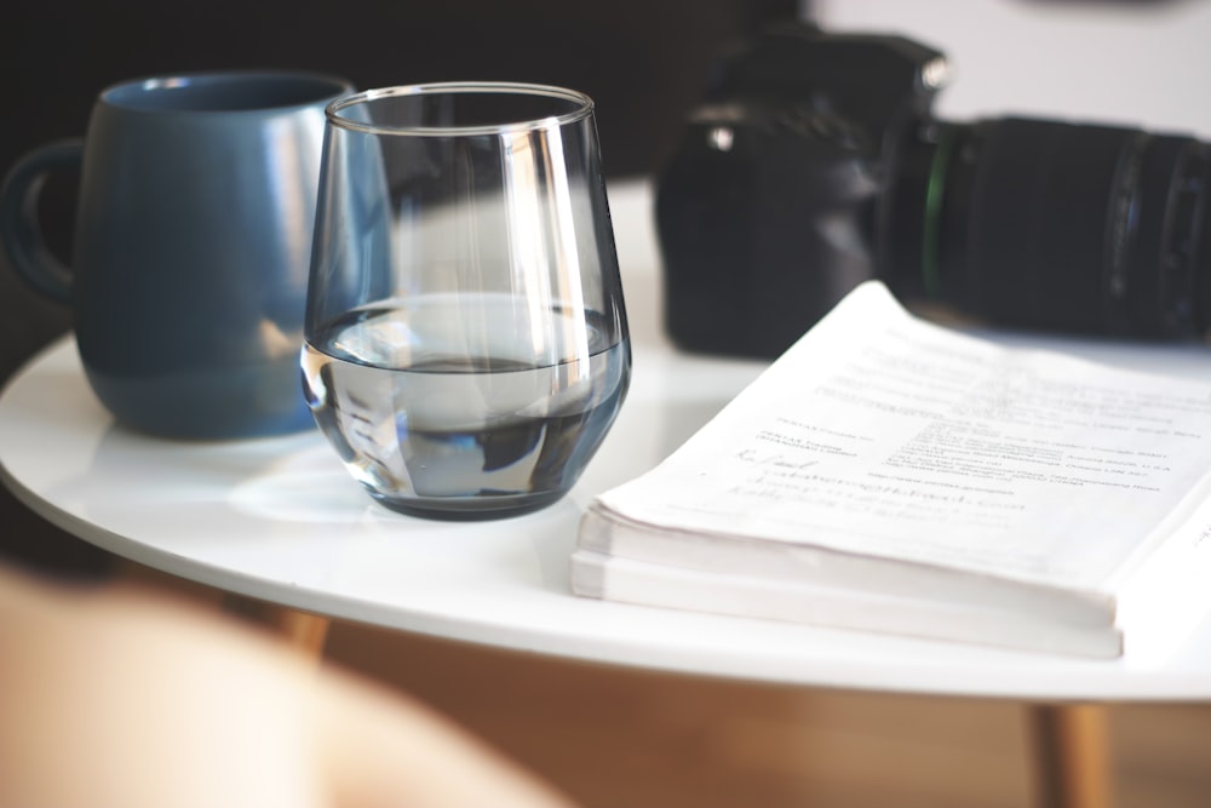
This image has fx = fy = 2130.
Operator: What's the range from the camera to the glass base at [470, 505], in cm? A rough figure will do.
Robot: Approximately 55 cm
Operator: With the gripper opened to 19 cm, will the drinking glass at [465, 297] fit between the fingers?
Robot: Yes
Operator: Let me know the length of the glass rim at [464, 89]. In cm, please. A rough figure will do.
Robot: Approximately 7 cm
Operator: The length of the glass base at [470, 505] is what, in cm? A rough figure will do.
Robot: Approximately 5 cm
